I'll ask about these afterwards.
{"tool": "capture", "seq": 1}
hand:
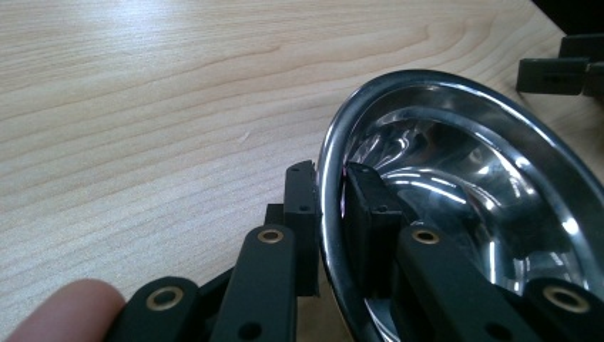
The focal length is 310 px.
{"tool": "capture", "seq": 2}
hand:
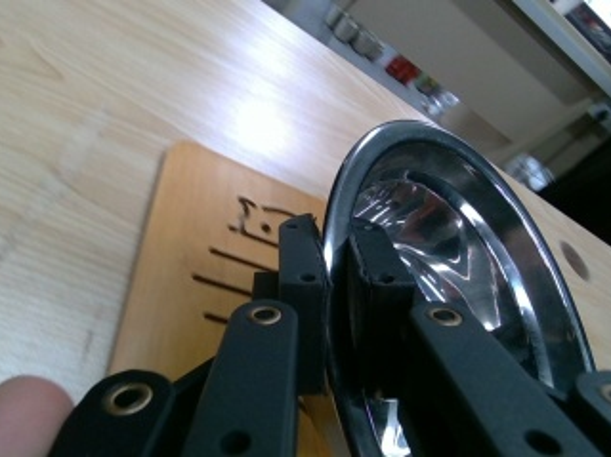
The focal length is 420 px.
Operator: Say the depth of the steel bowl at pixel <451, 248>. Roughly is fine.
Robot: 20 cm
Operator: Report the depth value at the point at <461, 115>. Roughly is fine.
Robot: 213 cm
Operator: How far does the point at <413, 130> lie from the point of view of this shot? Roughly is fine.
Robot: 17 cm
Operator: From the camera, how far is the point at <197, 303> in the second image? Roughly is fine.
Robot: 16 cm
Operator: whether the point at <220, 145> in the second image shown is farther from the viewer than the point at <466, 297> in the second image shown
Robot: yep
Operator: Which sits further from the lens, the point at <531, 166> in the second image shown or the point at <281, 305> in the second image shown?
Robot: the point at <531, 166> in the second image shown
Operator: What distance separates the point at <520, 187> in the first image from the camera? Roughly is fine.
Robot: 14 cm
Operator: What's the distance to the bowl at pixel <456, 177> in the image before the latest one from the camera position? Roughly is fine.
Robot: 16 cm
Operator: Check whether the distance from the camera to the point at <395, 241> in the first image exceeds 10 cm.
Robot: nope
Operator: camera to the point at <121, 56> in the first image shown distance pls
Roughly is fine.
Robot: 14 cm
